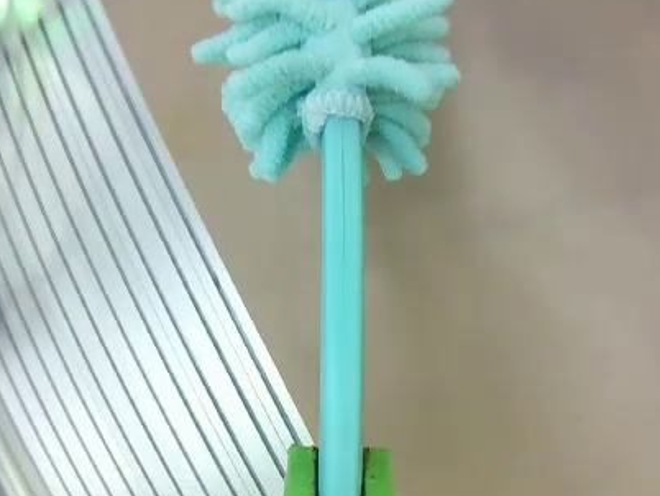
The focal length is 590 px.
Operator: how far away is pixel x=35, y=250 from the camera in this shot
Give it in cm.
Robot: 59.8 centimetres
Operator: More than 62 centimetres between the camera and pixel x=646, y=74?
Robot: no
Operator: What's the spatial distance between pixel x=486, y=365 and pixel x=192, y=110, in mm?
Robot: 259 millimetres
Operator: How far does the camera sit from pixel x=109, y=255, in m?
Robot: 0.576 metres
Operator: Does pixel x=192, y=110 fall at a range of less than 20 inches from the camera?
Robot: yes
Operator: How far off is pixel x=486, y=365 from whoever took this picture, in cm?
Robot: 35.7 centimetres
